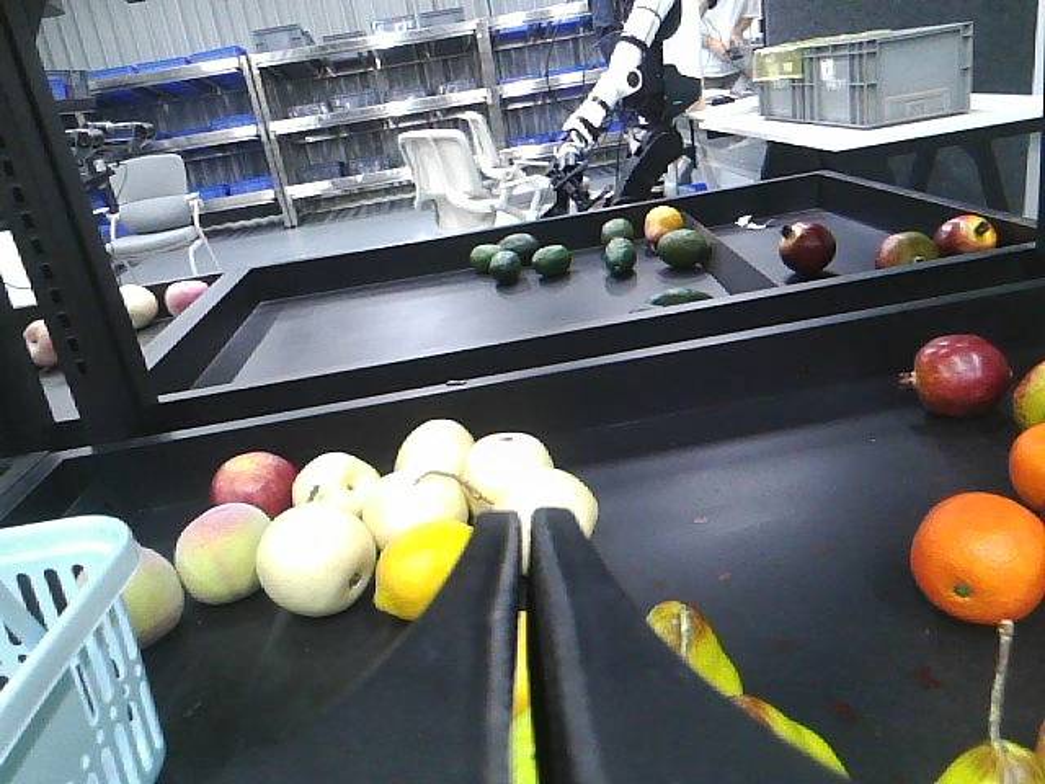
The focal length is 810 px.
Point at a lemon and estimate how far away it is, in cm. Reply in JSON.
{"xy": [418, 559], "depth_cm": 57.6}
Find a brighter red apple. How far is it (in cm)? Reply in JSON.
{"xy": [252, 477], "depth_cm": 72.5}
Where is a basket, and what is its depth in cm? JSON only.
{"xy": [77, 711], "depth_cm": 40.9}
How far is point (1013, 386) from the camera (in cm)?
79.4
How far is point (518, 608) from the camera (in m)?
0.095
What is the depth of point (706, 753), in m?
0.062
